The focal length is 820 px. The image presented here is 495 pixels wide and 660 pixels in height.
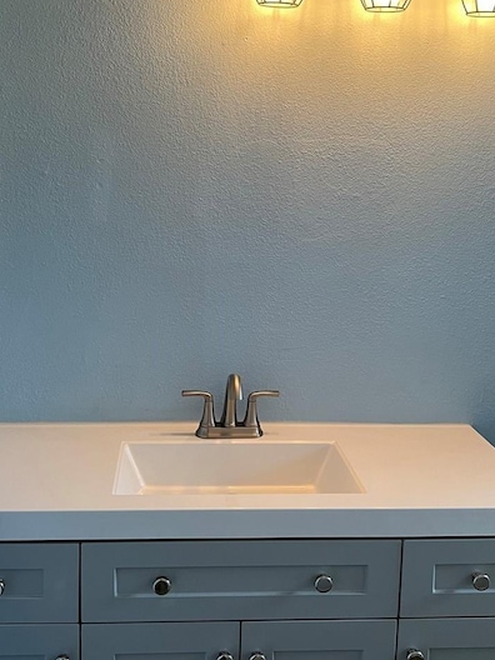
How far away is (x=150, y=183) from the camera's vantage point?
2.17 metres

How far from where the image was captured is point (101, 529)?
1.75 meters

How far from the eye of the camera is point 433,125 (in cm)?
221

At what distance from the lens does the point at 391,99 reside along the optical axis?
2.18 m

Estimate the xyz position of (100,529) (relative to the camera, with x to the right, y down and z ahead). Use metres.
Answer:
(-0.31, 0.42, 1.75)

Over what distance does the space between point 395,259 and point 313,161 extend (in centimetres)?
36

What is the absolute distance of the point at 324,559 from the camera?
1811 mm

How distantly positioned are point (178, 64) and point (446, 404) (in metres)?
1.21

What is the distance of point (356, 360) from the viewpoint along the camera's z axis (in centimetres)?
231

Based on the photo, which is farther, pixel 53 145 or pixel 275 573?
pixel 53 145

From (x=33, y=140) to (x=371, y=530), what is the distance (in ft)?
4.24

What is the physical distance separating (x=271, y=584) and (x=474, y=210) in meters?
1.15

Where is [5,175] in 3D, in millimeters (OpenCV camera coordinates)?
(-639, -408, 2137)

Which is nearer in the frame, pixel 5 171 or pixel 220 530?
pixel 220 530

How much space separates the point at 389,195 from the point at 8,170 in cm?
103

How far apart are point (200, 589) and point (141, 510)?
0.22m

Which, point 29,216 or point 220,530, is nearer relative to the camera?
point 220,530

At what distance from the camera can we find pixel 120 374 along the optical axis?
2268mm

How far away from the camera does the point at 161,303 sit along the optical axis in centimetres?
224

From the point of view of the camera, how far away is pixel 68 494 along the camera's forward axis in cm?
181

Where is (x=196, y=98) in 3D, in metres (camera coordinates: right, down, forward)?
(-0.13, -0.62, 2.14)
